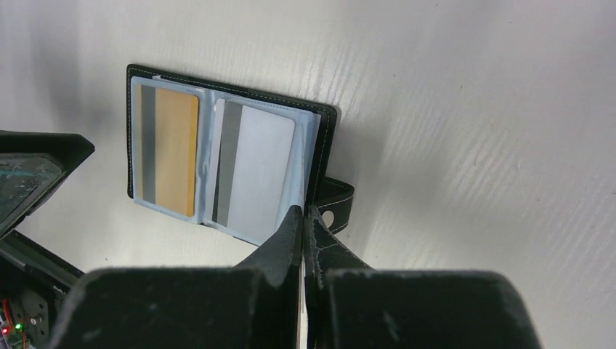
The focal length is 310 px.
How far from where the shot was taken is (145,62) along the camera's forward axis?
0.219 m

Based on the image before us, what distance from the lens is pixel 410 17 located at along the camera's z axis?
0.501 feet

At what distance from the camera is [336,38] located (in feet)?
0.550

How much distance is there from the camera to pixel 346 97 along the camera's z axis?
0.174 meters

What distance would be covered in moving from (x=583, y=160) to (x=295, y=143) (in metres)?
0.139

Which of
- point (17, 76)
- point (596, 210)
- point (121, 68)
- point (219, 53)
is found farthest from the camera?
point (17, 76)

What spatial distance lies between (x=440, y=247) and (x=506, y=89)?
8.7 centimetres

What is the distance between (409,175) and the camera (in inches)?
6.75

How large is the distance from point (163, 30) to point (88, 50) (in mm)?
76

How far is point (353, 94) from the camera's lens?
0.563 feet

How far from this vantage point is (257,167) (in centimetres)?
19.6

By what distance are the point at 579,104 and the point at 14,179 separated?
282 mm

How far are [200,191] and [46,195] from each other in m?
0.087

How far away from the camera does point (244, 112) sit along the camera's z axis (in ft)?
0.622

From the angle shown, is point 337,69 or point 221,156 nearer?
point 337,69

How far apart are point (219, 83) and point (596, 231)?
0.217 m

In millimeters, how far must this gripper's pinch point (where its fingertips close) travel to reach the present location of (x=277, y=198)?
51

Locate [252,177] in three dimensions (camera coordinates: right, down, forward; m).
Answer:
(-0.034, 0.001, 0.199)

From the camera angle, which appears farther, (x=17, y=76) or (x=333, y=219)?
(x=17, y=76)

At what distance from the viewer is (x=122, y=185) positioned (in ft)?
0.851

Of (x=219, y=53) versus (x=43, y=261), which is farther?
(x=43, y=261)

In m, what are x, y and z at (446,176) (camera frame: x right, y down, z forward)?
(0.073, 0.000, 0.164)

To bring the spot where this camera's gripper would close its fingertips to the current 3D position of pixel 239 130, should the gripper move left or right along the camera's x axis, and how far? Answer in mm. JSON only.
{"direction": "left", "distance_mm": 40}

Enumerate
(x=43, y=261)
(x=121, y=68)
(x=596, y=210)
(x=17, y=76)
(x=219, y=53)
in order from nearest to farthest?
1. (x=596, y=210)
2. (x=219, y=53)
3. (x=121, y=68)
4. (x=17, y=76)
5. (x=43, y=261)

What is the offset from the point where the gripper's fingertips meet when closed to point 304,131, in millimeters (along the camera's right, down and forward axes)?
(0, -42, 31)

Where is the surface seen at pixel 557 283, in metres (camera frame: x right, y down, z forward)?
(0.127, 0.055, 0.158)

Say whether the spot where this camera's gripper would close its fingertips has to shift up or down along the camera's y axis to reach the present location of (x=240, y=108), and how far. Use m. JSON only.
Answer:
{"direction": "up", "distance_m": 0.057}
